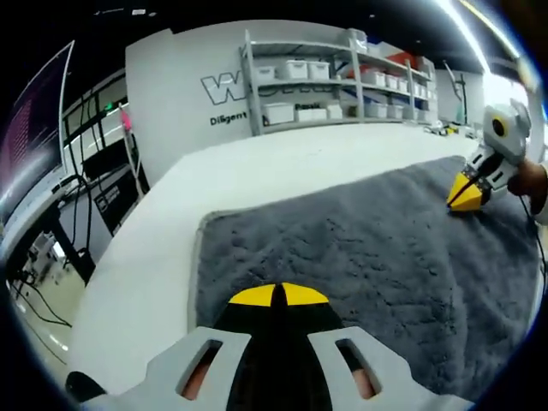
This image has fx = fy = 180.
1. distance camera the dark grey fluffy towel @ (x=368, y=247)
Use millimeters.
145 millimeters
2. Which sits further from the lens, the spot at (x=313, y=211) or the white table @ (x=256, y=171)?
The white table @ (x=256, y=171)
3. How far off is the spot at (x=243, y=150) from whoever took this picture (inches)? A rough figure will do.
26 inches
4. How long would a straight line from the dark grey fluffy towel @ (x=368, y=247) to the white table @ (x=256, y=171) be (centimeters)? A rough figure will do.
29 centimeters
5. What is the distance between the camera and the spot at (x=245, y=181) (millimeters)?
341 millimeters
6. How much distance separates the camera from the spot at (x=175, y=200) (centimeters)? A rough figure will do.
32 centimeters
